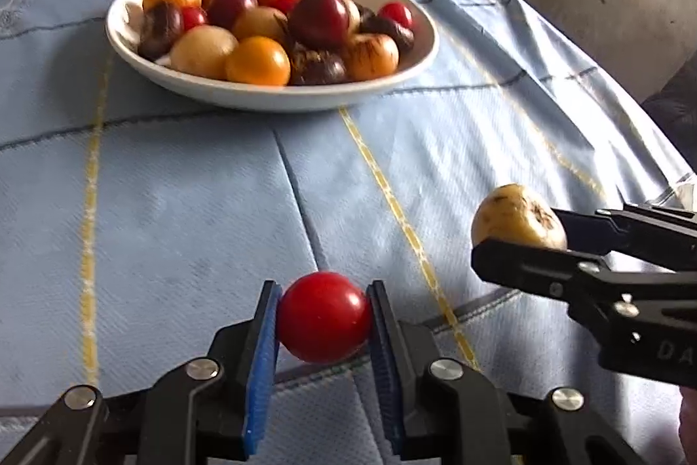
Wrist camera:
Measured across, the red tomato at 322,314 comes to 2.7 centimetres.
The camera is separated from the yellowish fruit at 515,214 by 15.1 centimetres.
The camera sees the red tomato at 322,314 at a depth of 11.0 centimetres.
